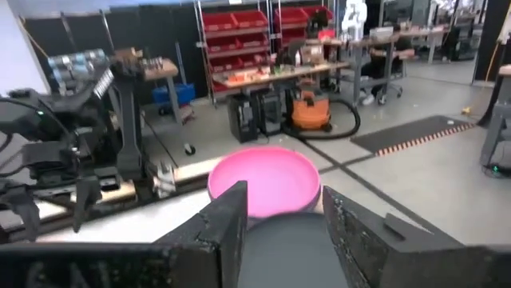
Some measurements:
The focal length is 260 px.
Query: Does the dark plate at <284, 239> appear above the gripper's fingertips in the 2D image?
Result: no
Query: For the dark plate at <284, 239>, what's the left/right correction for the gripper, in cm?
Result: 2.8 centimeters right
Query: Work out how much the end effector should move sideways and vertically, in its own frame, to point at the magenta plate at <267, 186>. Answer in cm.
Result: 1.0 centimeters right, 18.4 centimeters down
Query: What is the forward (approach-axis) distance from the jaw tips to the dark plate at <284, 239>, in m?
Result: 0.191 meters
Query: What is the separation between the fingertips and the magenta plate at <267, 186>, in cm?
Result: 37.6 centimeters
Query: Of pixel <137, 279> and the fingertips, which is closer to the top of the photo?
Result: the fingertips
